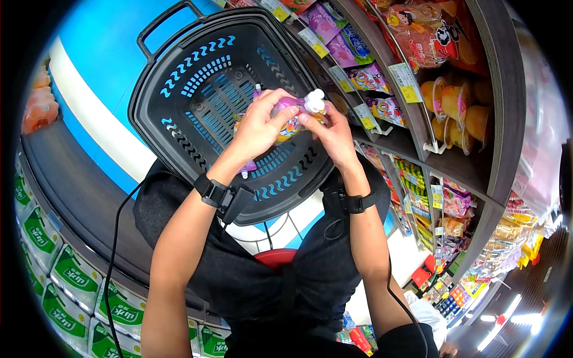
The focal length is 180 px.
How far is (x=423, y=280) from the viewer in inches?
92.91

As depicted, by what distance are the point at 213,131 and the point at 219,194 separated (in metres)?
0.49

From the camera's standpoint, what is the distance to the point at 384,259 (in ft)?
1.07

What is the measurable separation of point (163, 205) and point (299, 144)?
0.46 meters

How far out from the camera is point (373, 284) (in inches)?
11.87

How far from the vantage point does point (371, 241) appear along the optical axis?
324 millimetres

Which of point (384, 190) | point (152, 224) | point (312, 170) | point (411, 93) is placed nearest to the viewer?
point (152, 224)

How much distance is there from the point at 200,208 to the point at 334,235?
31.4 centimetres

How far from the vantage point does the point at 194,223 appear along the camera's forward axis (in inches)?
9.03

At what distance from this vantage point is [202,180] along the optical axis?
23.6 cm

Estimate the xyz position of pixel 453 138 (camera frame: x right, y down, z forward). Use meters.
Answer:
(0.344, -0.102, 0.280)

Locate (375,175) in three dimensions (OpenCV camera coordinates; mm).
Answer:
(188, -21, 400)

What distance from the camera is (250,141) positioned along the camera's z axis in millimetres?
249

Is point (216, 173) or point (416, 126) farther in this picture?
point (416, 126)

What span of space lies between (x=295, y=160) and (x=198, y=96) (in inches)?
17.28

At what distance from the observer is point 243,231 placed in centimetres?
94.8

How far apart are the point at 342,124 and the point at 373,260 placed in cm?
27.1

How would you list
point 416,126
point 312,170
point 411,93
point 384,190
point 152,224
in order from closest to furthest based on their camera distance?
1. point 152,224
2. point 411,93
3. point 416,126
4. point 384,190
5. point 312,170

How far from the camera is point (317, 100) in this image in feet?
0.80

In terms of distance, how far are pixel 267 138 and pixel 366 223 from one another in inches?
9.21

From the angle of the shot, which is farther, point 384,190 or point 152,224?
point 384,190

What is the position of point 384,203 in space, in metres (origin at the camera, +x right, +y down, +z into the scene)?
(0.201, 0.041, 0.382)

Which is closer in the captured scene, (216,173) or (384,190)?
(216,173)
